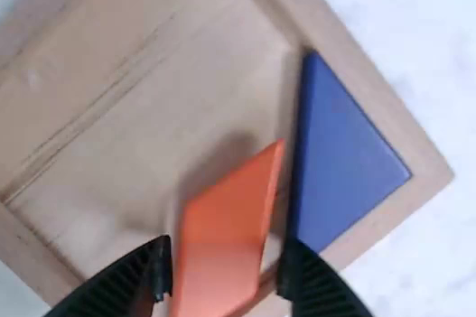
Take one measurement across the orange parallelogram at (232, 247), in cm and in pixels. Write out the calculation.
Physical size ≈ 2.6 cm
Edge pixels: (180, 237), (262, 253)
Apparent size = √((262 - 180)² + (253 - 237)²) = 84 px
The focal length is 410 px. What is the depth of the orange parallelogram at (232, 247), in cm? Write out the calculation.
Distance from the camera = focal length · physical size / apparent size = 410 · 2.6 / 84 = 12.7 cm
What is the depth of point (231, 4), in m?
0.116
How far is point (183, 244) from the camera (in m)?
0.127
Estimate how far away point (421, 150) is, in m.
0.127
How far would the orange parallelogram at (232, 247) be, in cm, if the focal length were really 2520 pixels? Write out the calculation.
Distance from the camera = focal length · physical size / apparent size = 2520 · 2.6 / 84 = 78.0 cm
